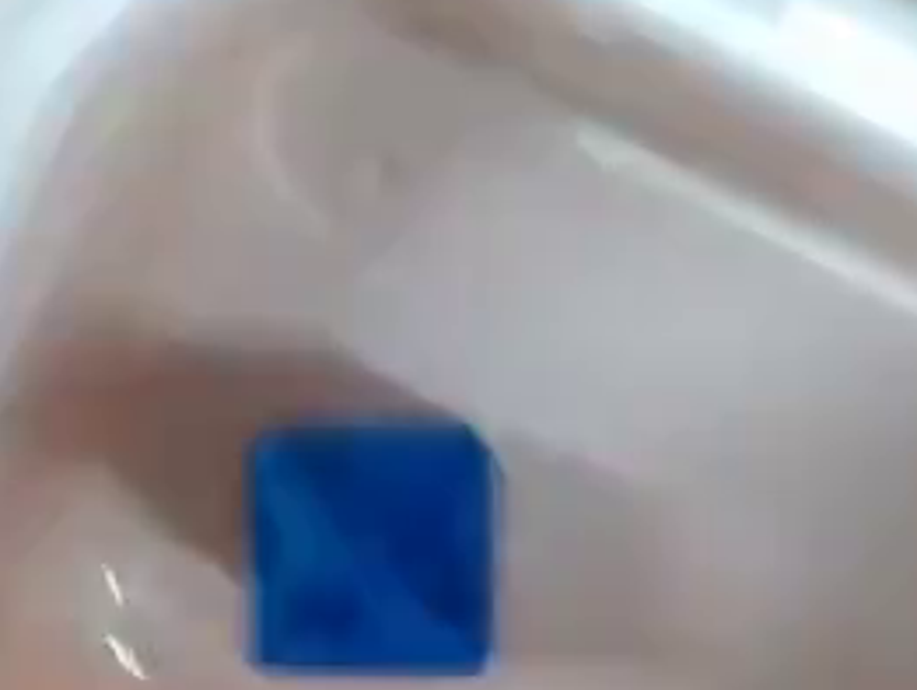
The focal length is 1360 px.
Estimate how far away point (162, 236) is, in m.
0.305
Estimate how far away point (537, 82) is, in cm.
29.8
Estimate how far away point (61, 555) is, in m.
0.322
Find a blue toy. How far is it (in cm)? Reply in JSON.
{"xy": [372, 548], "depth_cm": 30.8}
